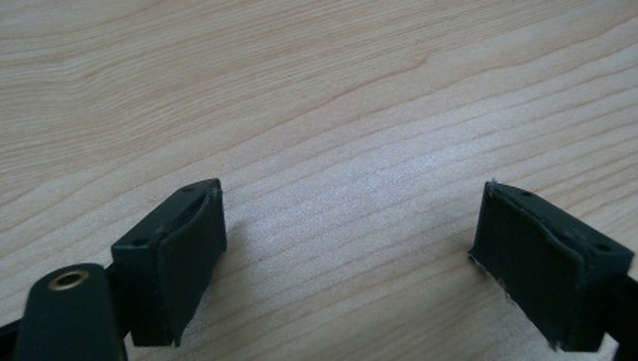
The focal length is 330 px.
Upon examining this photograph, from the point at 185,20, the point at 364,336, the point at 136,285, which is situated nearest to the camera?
the point at 136,285

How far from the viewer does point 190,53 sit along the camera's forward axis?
14.6cm

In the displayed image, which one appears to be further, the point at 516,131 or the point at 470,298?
the point at 516,131

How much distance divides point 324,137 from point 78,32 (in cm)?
12.8

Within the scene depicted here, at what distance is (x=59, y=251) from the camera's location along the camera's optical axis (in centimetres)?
10.8

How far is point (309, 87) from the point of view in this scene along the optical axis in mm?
138

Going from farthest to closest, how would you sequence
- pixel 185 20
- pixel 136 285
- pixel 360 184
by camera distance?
1. pixel 185 20
2. pixel 360 184
3. pixel 136 285

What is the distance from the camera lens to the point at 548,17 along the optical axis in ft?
0.520

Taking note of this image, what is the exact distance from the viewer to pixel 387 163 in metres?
0.123

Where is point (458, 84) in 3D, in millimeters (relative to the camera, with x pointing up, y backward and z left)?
(41, -139, -59)

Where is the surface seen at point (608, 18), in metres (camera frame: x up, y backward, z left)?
(0.079, -0.158, -0.141)

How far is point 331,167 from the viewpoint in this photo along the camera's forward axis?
0.122 m

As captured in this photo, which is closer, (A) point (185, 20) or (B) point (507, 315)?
(B) point (507, 315)

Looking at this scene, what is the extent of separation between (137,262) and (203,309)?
0.048 m

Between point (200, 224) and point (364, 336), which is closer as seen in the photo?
point (200, 224)

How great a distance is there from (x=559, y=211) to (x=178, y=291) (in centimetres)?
8.3

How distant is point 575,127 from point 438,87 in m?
0.056

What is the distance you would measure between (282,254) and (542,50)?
148 mm

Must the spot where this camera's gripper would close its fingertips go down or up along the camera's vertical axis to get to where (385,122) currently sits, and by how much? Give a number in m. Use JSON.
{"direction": "up", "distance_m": 0.031}

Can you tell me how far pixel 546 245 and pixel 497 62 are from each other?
0.360 ft

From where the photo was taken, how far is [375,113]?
132 mm

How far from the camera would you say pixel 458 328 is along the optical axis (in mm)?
100

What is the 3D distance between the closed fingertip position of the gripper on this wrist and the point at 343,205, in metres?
0.003

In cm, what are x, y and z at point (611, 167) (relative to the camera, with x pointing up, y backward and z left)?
(0.5, -12.2, -11.0)

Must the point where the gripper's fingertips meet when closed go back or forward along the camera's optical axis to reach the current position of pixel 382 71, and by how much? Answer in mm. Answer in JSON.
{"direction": "forward", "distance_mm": 28}

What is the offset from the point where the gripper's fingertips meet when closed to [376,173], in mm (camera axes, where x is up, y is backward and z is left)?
(10, -8, -12)

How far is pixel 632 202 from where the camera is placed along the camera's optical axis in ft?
0.380
